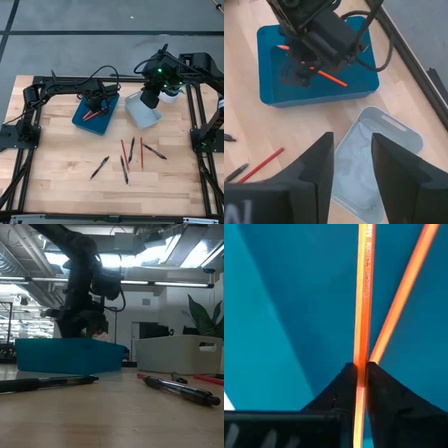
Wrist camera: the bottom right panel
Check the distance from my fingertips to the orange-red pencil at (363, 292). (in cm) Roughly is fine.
4
